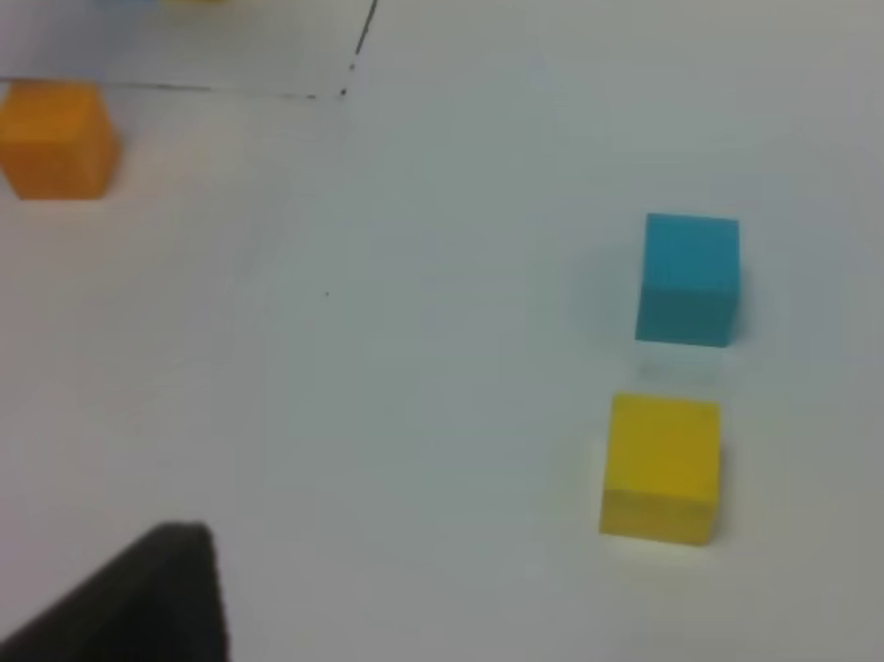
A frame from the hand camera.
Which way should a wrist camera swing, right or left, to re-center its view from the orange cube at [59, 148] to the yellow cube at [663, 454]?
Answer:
Right.
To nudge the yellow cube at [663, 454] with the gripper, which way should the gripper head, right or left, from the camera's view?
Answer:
Right.
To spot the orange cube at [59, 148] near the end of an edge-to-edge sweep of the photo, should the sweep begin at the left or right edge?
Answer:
Right.
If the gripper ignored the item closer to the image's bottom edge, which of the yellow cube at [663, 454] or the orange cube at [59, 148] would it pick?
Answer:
The orange cube.
